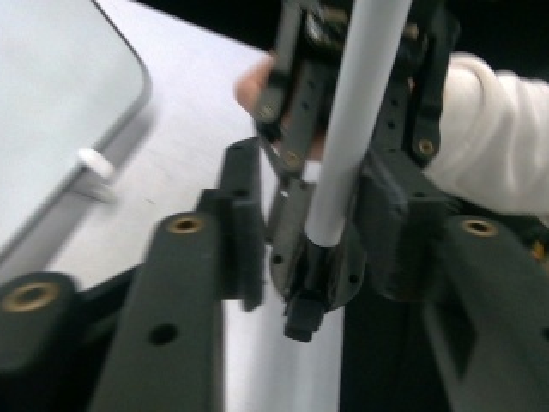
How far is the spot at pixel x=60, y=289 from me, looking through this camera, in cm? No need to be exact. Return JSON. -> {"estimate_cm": 6}
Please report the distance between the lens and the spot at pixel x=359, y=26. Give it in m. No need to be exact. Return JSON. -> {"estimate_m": 0.08}
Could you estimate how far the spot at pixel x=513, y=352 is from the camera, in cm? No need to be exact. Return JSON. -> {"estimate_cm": 5}
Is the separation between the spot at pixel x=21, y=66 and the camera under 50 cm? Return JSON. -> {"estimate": true}
